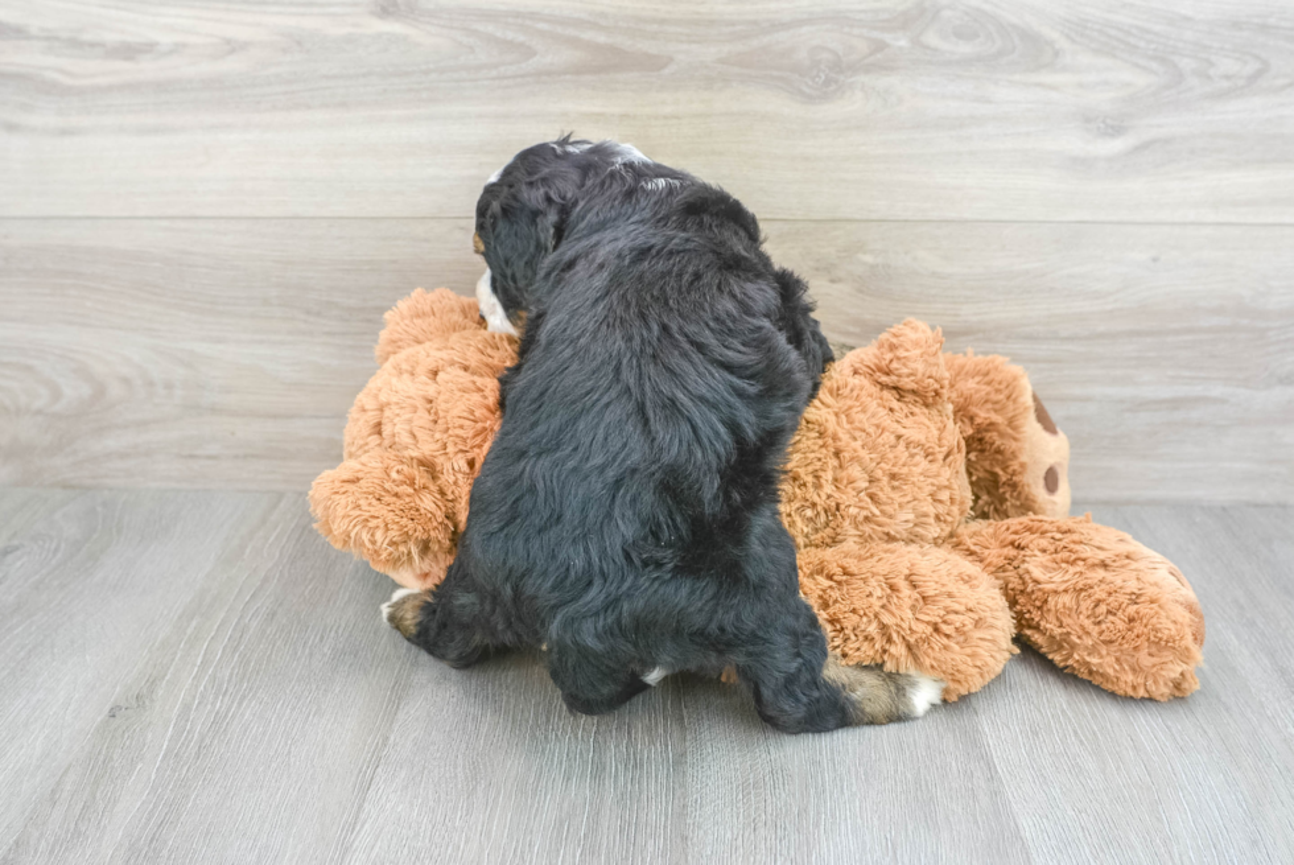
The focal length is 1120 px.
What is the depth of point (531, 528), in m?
0.559
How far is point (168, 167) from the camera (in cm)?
78.2
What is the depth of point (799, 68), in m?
0.735
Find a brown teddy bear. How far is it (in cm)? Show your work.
Location: (858, 507)
Opposite edges: (350, 415), (1189, 587)
Span in pixels = √((1189 − 350)² + (587 − 415)²) = 856 px
True span ≈ 51.2 cm
Depth = focal length × true span ÷ span in pixels = 1120 × 51.2 ÷ 856 = 67.0 cm
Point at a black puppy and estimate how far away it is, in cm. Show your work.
Location: (642, 449)
Opposite edges: (589, 143), (679, 666)
Span in pixels = √((679 − 589)² + (666 − 143)²) = 531 px
True span ≈ 27.2 cm
Depth = focal length × true span ÷ span in pixels = 1120 × 27.2 ÷ 531 = 57.4 cm
